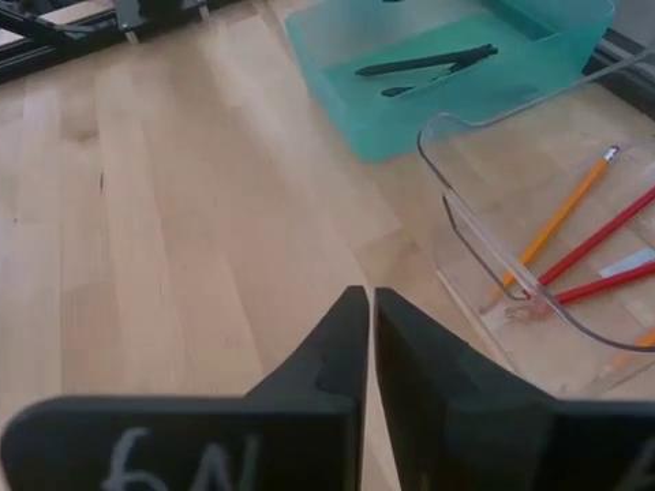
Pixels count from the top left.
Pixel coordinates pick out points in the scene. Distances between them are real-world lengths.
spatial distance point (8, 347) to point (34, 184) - 19.0cm.
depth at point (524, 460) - 4.2cm.
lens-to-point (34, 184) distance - 45.2cm.
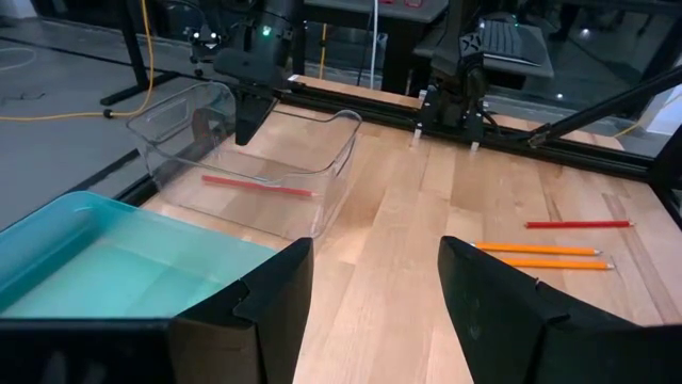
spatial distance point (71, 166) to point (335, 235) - 213.5cm.
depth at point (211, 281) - 36.0cm.
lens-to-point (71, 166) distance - 191.9cm.
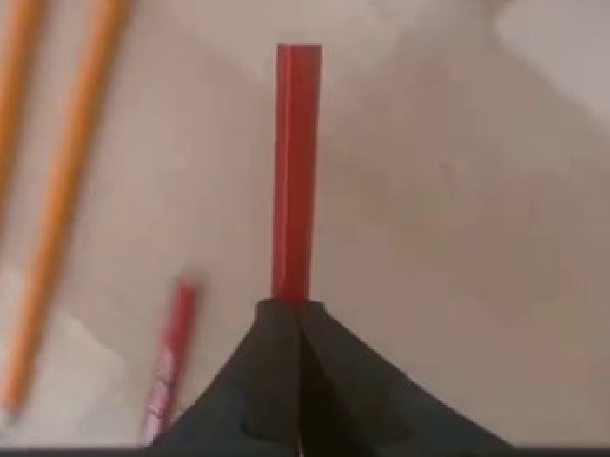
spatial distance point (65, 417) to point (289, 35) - 14.0cm.
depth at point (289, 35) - 14.7cm.
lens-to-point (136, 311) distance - 16.9cm.
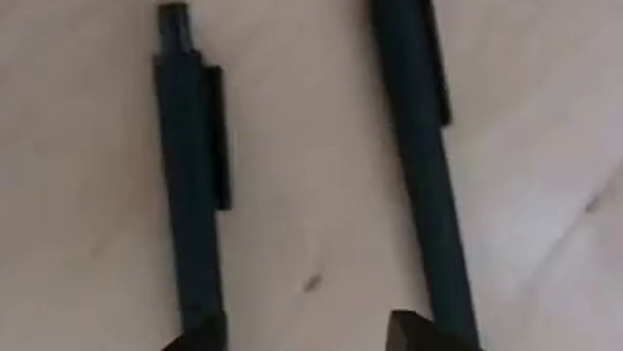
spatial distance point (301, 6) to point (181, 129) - 3.8cm.
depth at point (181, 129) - 13.1cm.
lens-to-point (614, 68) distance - 17.5cm.
